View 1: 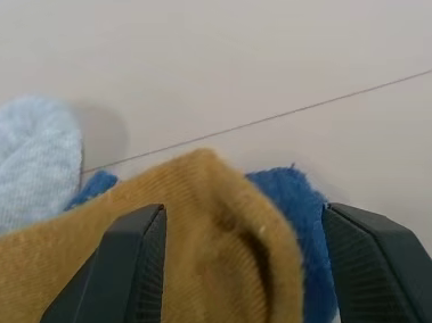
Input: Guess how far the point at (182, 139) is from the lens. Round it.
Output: Roughly 17 cm.
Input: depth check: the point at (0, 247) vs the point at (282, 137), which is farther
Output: The point at (282, 137).
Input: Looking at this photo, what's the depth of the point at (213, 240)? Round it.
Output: Roughly 11 cm.
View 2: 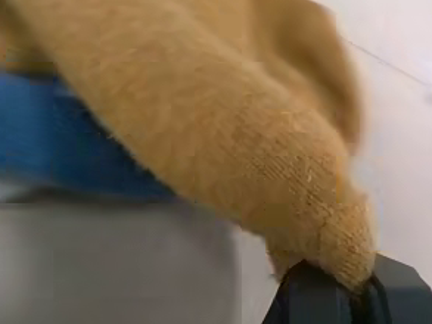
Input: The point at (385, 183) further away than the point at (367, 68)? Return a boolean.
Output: False
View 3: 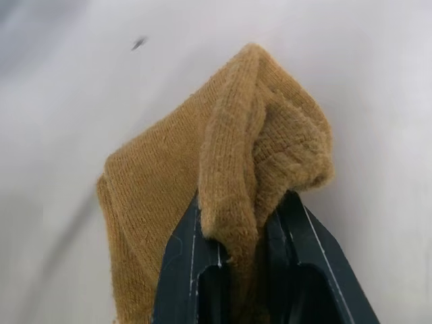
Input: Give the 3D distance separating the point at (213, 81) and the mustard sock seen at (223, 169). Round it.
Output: Roughly 5 cm.
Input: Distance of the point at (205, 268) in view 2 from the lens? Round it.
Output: Roughly 14 cm.
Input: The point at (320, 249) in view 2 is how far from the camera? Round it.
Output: Roughly 8 cm.
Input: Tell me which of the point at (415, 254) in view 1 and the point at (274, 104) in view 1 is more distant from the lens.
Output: The point at (274, 104) in view 1.
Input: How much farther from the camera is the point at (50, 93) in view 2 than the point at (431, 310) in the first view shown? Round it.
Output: 5 cm.
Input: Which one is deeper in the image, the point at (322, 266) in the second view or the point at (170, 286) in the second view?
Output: The point at (170, 286) in the second view.
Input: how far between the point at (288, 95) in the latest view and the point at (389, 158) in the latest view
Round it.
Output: Roughly 4 cm.
